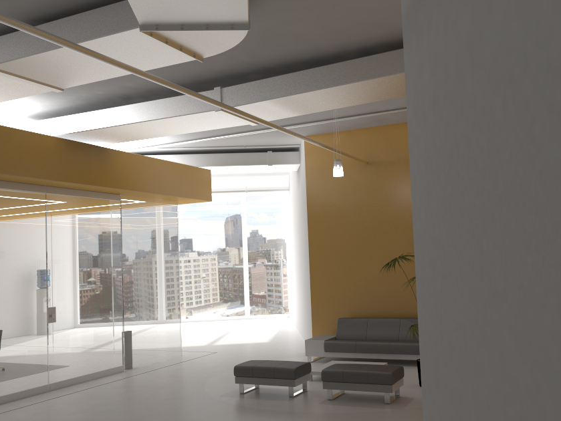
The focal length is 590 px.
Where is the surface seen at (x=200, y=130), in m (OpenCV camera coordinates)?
(-1.26, -1.26, 9.47)

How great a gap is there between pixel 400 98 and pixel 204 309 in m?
12.4

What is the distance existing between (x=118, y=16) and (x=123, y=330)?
6906mm

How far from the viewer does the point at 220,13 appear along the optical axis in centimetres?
528

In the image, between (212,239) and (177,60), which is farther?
(212,239)

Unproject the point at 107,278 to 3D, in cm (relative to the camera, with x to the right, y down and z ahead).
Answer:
(-312, 124, 1084)

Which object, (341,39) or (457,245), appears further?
(341,39)

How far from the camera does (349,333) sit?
1123 centimetres

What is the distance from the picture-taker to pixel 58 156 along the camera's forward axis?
9.40 meters

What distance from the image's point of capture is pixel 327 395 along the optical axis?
798 centimetres

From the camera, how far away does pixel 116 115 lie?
29.7ft

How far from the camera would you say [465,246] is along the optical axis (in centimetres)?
318

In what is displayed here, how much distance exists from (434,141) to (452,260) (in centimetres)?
77

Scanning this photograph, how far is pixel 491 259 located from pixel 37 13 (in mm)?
5265

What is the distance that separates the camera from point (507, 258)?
8.68 ft

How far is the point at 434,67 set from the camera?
3606 millimetres

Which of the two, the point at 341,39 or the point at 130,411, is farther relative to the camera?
the point at 130,411

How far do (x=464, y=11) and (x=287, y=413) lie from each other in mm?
5667

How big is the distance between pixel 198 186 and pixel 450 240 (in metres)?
9.69

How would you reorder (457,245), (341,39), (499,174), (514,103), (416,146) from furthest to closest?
(341,39)
(416,146)
(457,245)
(499,174)
(514,103)

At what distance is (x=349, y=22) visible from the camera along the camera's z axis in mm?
6552

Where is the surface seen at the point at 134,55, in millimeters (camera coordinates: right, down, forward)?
(-1519, -1615, 6264)

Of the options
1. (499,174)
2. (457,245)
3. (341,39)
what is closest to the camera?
(499,174)
